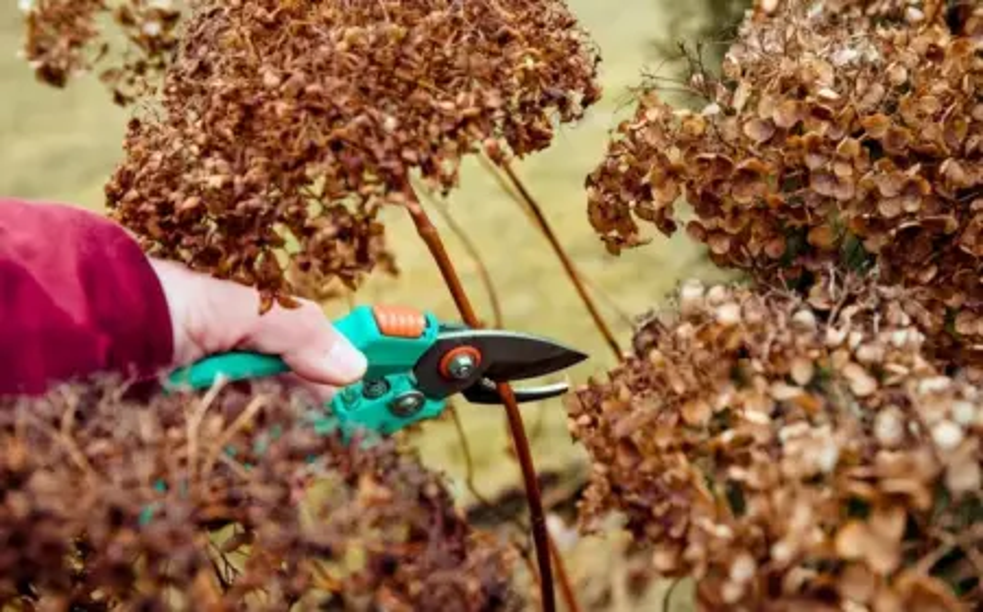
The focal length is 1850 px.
Looking at the picture, what's the actual width of the pruning shears near (407,368)?
A) 4.9 cm
B) 9.5 cm
C) 18.5 cm
Answer:
A) 4.9 cm
wondering how long the pruning shears near (407,368) is
A) 6.9 cm
B) 11.0 cm
C) 17.8 cm
Answer:
C) 17.8 cm
Could you tell me how long the green handle grip near (361,396) is in the real world?
A) 6.8 cm
B) 11.8 cm
Answer:
B) 11.8 cm
I need the length of the pruner blade near (494,363).
A) 3.8 cm
B) 7.5 cm
Answer:
B) 7.5 cm
